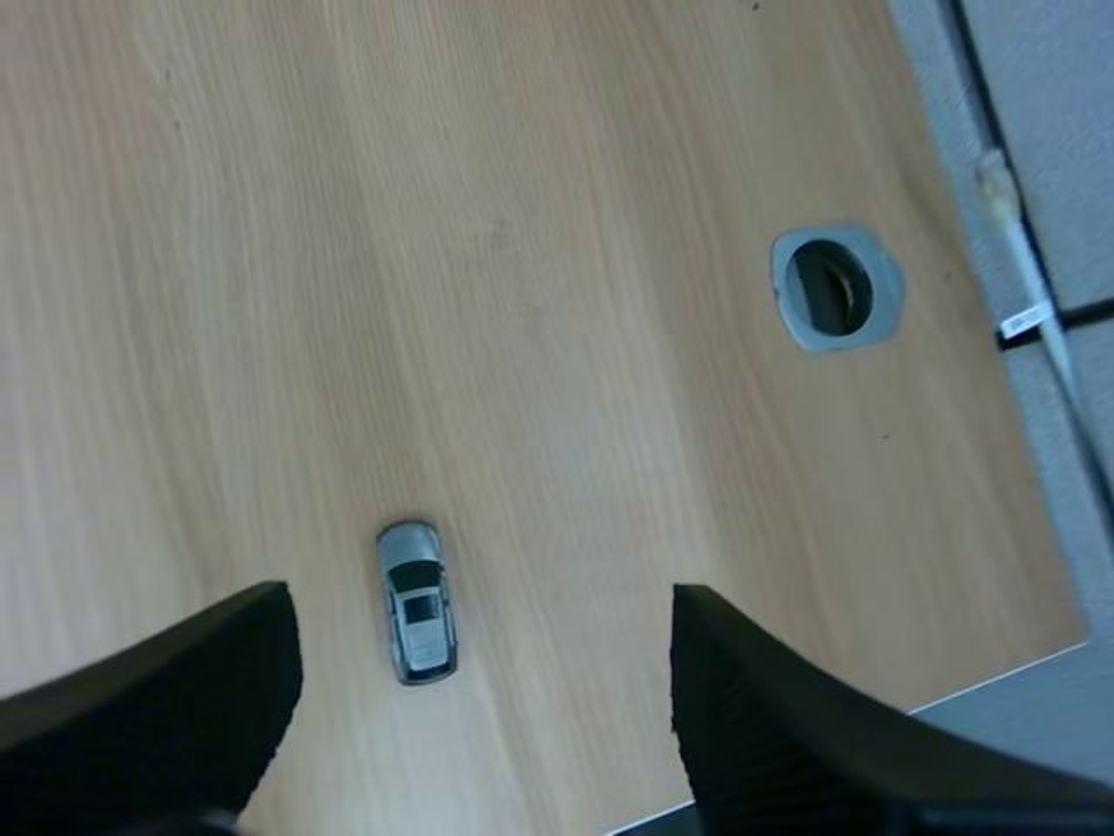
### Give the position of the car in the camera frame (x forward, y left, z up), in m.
(0.284, 0.063, -0.056)

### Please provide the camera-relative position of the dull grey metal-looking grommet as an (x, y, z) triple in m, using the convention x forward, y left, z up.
(0.376, -0.155, 0.081)

